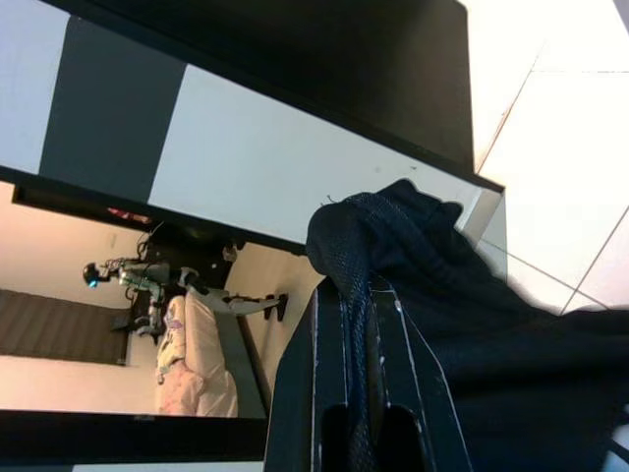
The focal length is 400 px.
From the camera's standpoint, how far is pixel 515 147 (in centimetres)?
116.2

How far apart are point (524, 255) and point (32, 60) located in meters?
1.223

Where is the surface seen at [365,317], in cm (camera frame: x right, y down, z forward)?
(1.1, 1.7, 8.1)

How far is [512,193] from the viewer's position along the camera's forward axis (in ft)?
3.728

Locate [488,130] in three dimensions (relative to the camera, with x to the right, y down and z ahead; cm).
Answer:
(57.9, -33.6, 126.1)

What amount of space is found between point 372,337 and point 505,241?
117.7 cm

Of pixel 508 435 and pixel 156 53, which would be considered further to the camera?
pixel 156 53

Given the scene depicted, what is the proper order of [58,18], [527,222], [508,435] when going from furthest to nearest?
[527,222] > [58,18] > [508,435]

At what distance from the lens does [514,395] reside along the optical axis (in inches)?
4.10

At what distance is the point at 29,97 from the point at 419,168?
938mm

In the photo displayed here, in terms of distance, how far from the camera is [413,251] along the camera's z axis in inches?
4.07

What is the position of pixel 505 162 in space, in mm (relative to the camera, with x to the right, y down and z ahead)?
(592, -217, 1179)

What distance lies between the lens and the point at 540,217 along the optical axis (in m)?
1.048

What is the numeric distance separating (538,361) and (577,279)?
1019 mm

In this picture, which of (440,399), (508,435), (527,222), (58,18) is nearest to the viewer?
(440,399)

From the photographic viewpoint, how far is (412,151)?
3.606ft

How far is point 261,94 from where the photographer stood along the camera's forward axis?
939mm

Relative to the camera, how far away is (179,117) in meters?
0.897

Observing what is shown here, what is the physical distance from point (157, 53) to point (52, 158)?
0.318 meters

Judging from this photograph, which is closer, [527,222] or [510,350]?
[510,350]

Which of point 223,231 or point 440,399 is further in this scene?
point 223,231

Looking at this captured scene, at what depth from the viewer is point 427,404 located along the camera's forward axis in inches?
2.52
